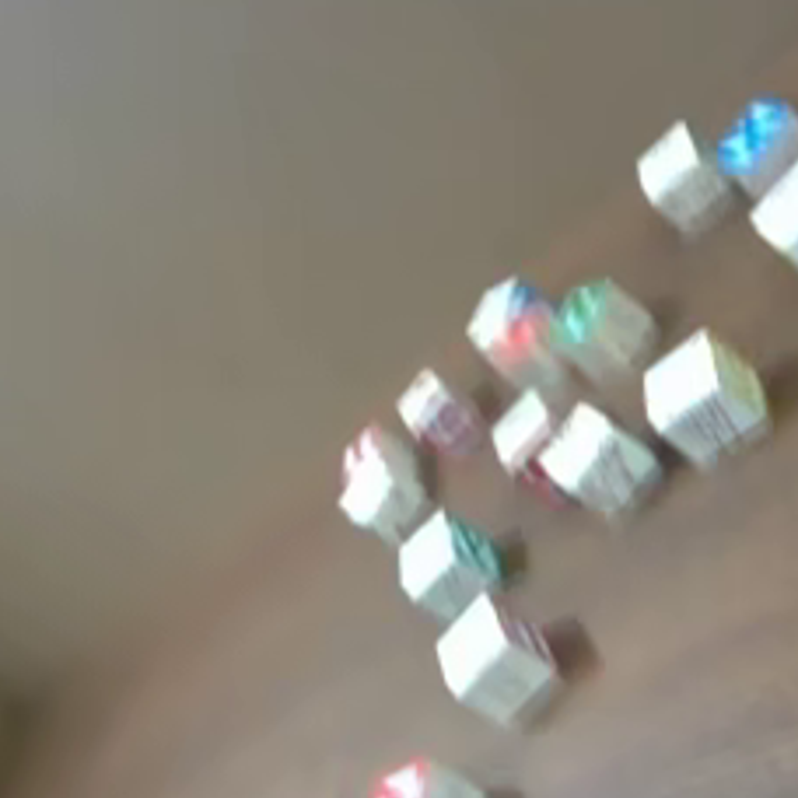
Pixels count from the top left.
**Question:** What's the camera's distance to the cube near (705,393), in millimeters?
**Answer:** Approximately 392 mm

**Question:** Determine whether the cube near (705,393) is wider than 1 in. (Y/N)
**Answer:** Y

